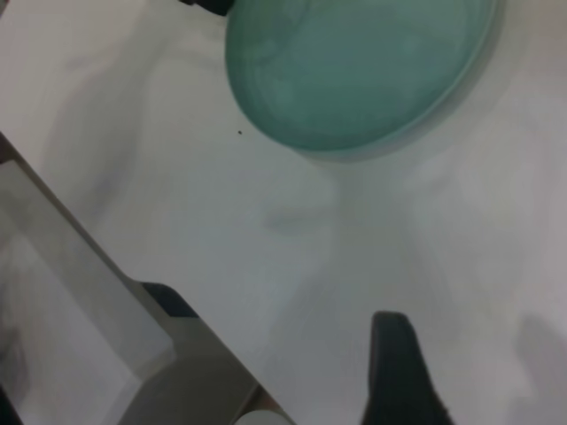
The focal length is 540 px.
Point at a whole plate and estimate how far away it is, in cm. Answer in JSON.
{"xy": [359, 71], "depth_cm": 38.1}
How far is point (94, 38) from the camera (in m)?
0.553
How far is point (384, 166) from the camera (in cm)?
36.1
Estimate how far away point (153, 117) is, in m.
0.487
